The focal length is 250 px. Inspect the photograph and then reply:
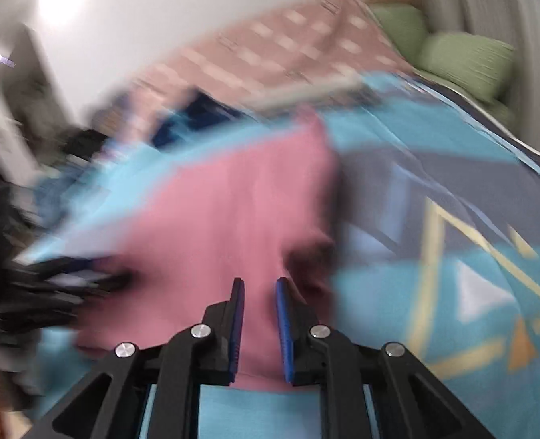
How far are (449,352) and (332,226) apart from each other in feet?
0.409

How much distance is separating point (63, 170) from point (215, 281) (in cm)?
131.6

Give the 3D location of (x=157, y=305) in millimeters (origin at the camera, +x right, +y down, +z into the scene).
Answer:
(-83, 64, 161)

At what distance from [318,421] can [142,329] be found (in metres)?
0.131

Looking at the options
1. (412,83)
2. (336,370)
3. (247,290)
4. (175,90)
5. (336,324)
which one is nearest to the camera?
(336,370)

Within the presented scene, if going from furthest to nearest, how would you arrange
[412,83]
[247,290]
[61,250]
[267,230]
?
[412,83] > [61,250] > [267,230] > [247,290]

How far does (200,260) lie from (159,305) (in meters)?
0.048

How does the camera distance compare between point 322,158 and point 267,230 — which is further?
point 322,158

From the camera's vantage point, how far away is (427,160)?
23.1cm

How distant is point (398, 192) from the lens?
19.2 cm

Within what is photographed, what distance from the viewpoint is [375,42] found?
86.7cm

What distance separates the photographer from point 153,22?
3.434 feet

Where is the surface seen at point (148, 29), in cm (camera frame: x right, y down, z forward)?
(-75.7, -122.2, 107.8)

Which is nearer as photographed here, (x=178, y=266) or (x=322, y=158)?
(x=178, y=266)

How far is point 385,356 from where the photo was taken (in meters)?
0.063

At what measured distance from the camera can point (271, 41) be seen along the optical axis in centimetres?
101.2

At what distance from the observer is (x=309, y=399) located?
0.319ft

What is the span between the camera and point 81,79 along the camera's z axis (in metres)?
1.274

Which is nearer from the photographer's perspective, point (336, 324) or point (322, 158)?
point (336, 324)

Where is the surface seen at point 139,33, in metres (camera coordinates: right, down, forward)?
(-0.828, -1.224, 1.086)

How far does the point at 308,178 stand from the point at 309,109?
9.12 inches

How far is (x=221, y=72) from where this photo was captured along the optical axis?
3.560 ft

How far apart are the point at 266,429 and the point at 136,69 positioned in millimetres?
1817
